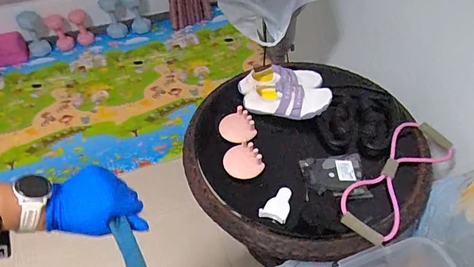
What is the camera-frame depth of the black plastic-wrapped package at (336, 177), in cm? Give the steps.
Opposite edges: (305, 199), (371, 193)
True span across the view: about 16.0 cm
Span in the image = sqrt((371 - 305)^2 + (199 - 193)^2) = 66 px
Focal length: about 370 px
Distance from the camera = focal length * true span / span in the image = 370 * 16.0 / 66 = 89.7 cm
